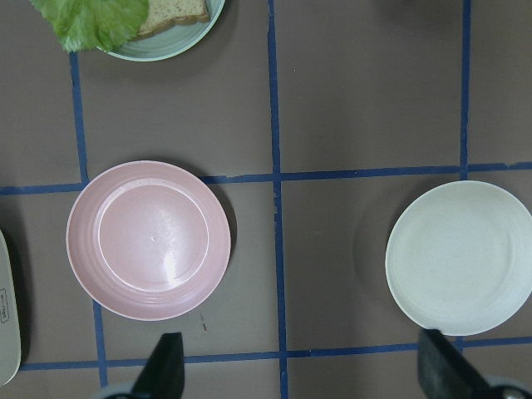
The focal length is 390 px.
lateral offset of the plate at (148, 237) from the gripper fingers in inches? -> 6.7 inches left
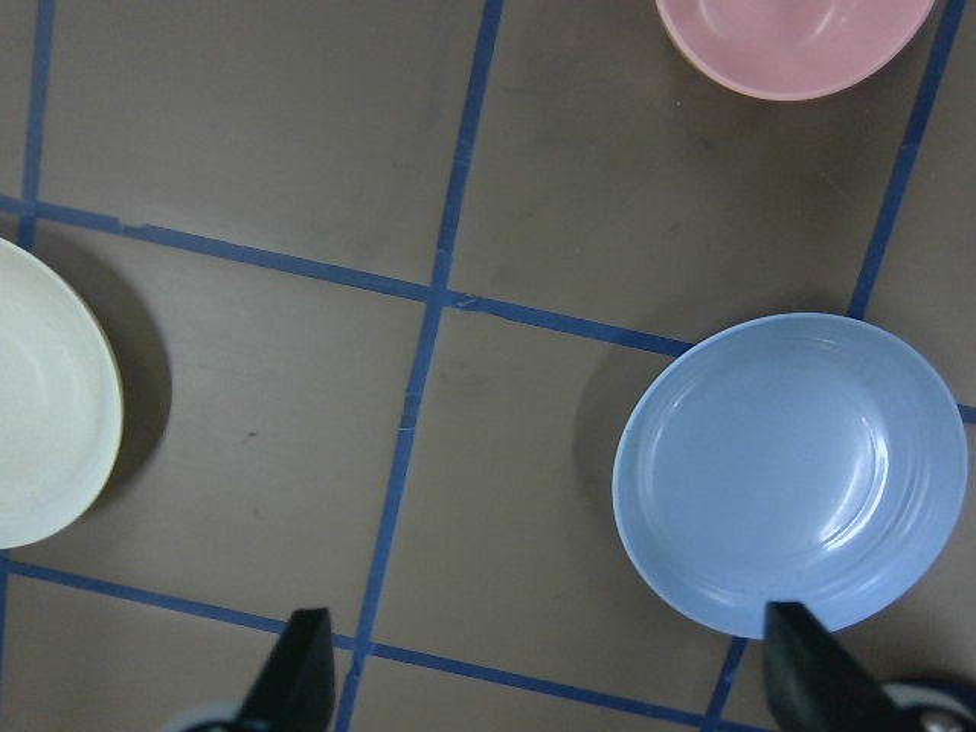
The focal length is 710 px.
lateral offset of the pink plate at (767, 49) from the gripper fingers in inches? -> 5.1 inches right
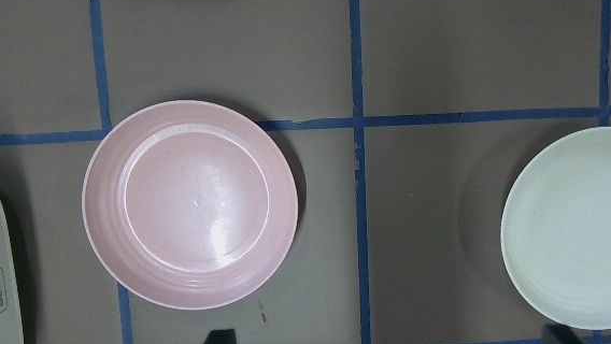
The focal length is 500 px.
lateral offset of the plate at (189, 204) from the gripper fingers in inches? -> 6.7 inches left
